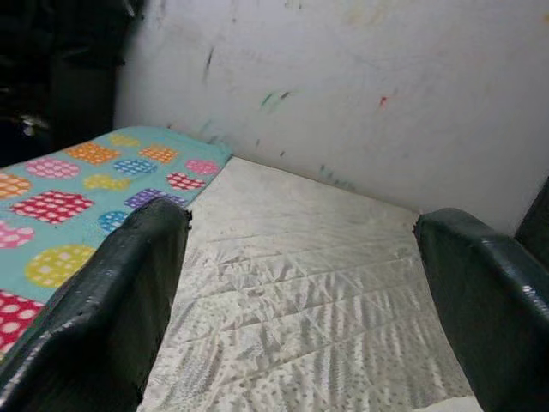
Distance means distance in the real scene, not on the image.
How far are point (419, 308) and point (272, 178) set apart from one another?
2.365 ft

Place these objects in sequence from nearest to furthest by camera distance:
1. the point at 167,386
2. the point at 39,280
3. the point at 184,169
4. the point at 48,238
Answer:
the point at 167,386, the point at 39,280, the point at 48,238, the point at 184,169

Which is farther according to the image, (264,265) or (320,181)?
(320,181)

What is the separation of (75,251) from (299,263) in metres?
0.496

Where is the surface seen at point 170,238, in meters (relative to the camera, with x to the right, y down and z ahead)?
(-0.026, 0.009, 0.085)

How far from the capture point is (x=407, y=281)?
0.923 meters

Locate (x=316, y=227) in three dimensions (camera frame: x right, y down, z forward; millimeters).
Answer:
(127, 81, 1082)

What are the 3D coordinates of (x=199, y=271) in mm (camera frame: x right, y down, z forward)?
(-162, 150, 741)

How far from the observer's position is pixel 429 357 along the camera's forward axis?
2.246 ft

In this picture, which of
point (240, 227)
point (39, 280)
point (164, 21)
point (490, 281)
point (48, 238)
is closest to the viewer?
point (490, 281)

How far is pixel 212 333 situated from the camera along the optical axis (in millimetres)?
599

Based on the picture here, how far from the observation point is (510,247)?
0.071 m

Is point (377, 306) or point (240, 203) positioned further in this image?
point (240, 203)

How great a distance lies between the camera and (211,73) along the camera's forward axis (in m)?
1.430

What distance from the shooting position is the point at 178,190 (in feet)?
3.454

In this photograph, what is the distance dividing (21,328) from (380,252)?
860 mm

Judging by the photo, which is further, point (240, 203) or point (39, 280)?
point (240, 203)

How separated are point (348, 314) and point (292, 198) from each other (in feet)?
1.847

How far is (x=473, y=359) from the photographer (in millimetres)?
77

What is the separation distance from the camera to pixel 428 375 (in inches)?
25.26

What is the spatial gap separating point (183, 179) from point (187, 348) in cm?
66.2

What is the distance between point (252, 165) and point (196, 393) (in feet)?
3.383

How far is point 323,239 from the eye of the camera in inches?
40.01
